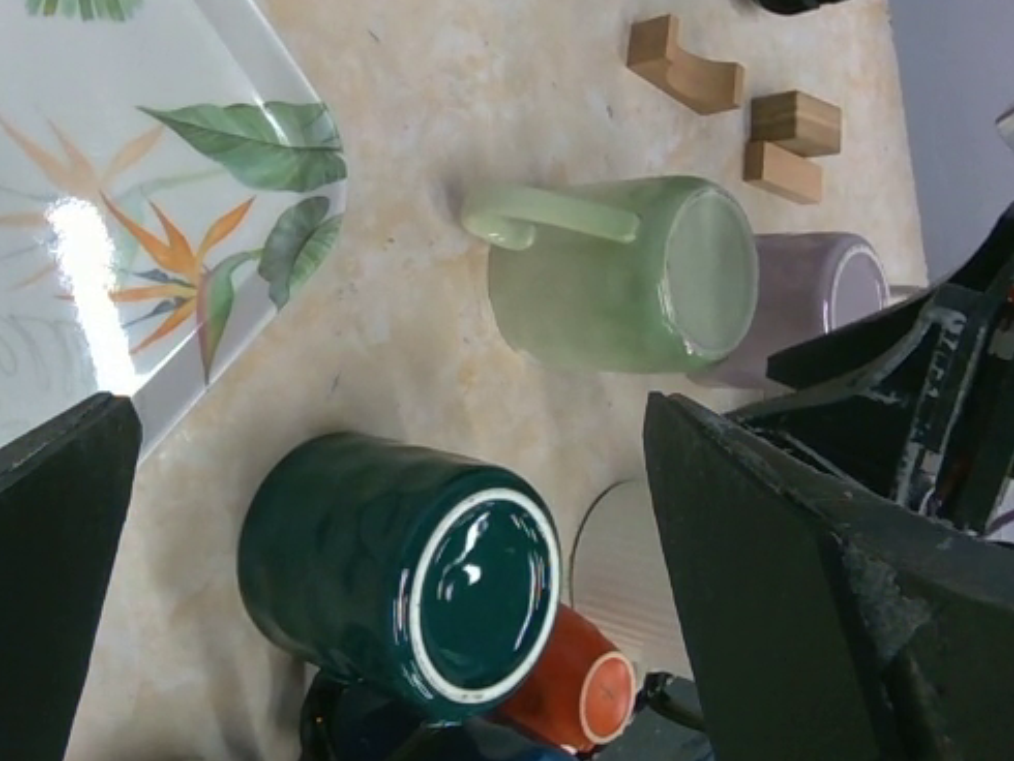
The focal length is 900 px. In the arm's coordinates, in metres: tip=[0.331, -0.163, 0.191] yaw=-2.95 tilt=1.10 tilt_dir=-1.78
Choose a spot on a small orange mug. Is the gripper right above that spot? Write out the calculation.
Small orange mug: pixel (570, 706)
Going straight down, the gripper lands at: (54, 399)
Error right in the image ≈ 0.203 m
Error up in the image ≈ -0.127 m
Image right, in the arm's axes = (cos(yaw), sin(yaw)) = (cos(-2.95), sin(-2.95)) = (-0.982, -0.190)
Image up, in the arm's axes = (-sin(yaw), cos(yaw)) = (0.190, -0.982)
Move = error right × image right + error up × image up = 0.203 × (-0.982, -0.190) + (-0.127) × (0.190, -0.982) = (-0.223, 0.086) m
New position = tip + move = (0.331, -0.163) + (-0.223, 0.086) = (0.108, -0.077) m
Length of the move = √((-0.223)² + 0.086²) = 0.239 m
Lined up (within 0.02 m)? 0.239 ≥ 0.02, so no
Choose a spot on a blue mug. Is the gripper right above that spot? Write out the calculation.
Blue mug: pixel (479, 755)
Going straight down, the gripper lands at: (54, 399)
Error right in the image ≈ 0.132 m
Error up in the image ≈ -0.123 m
Image right, in the arm's axes = (cos(yaw), sin(yaw)) = (cos(-2.95), sin(-2.95)) = (-0.982, -0.190)
Image up, in the arm's axes = (-sin(yaw), cos(yaw)) = (0.190, -0.982)
Move = error right × image right + error up × image up = 0.132 × (-0.982, -0.190) + (-0.123) × (0.190, -0.982) = (-0.153, 0.096) m
New position = tip + move = (0.331, -0.163) + (-0.153, 0.096) = (0.178, -0.067) m
Length of the move = √((-0.153)² + 0.096²) = 0.181 m
Lined up (within 0.02 m)? 0.181 ≥ 0.02, so no
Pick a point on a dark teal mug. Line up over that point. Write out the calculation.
Dark teal mug: pixel (400, 549)
Going straight down, the gripper lands at: (54, 399)
Error right in the image ≈ 0.082 m
Error up in the image ≈ -0.044 m
Image right, in the arm's axes = (cos(yaw), sin(yaw)) = (cos(-2.95), sin(-2.95)) = (-0.982, -0.190)
Image up, in the arm's axes = (-sin(yaw), cos(yaw)) = (0.190, -0.982)
Move = error right × image right + error up × image up = 0.082 × (-0.982, -0.190) + (-0.044) × (0.190, -0.982) = (-0.089, 0.028) m
New position = tip + move = (0.331, -0.163) + (-0.089, 0.028) = (0.242, -0.135) m
Length of the move = √((-0.089)² + 0.028²) = 0.093 m
Lined up already (within 0.02 m)? 0.093 ≥ 0.02, so no
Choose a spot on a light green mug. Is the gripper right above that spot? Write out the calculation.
Light green mug: pixel (625, 255)
Going straight down, the gripper lands at: (54, 399)
Error right in the image ≈ 0.199 m
Error up in the image ≈ 0.057 m
Image right, in the arm's axes = (cos(yaw), sin(yaw)) = (cos(-2.95), sin(-2.95)) = (-0.982, -0.190)
Image up, in the arm's axes = (-sin(yaw), cos(yaw)) = (0.190, -0.982)
Move = error right × image right + error up × image up = 0.199 × (-0.982, -0.190) + 0.057 × (0.190, -0.982) = (-0.185, -0.094) m
New position = tip + move = (0.331, -0.163) + (-0.185, -0.094) = (0.146, -0.257) m
Length of the move = √((-0.185)² + (-0.094)²) = 0.208 m
Lined up (within 0.02 m)? 0.208 ≥ 0.02, so no
